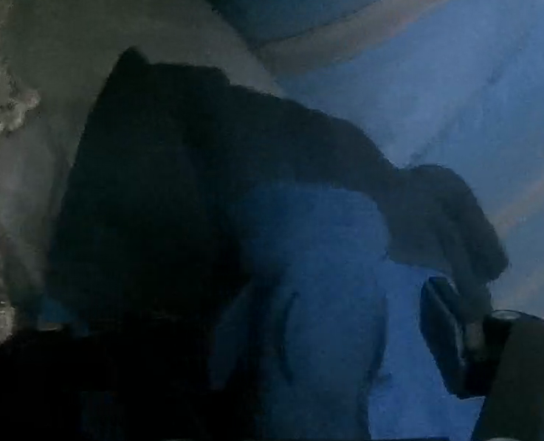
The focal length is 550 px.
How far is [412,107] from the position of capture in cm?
44.8

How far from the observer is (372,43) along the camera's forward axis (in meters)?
0.391

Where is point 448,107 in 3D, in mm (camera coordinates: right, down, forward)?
(159, -102, 471)

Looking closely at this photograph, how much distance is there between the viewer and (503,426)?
0.065 meters

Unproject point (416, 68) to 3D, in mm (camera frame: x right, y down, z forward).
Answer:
(116, -122, 422)

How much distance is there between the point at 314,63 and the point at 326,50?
1.4 centimetres

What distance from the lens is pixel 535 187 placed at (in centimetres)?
61.1

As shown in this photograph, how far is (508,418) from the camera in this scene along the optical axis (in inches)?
2.63

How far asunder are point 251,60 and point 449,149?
0.805 ft

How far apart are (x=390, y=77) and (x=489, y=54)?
0.113 m

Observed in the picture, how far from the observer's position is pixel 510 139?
1.792ft

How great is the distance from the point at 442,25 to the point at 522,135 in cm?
21.4

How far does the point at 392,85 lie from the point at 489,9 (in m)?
0.110

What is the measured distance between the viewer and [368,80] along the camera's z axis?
416mm

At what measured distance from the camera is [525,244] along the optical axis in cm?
67.6

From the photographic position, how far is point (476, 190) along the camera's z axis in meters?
0.571

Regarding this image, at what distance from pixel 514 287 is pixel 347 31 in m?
0.522

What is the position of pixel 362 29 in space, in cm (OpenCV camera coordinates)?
(6.4, -13.9, 37.9)
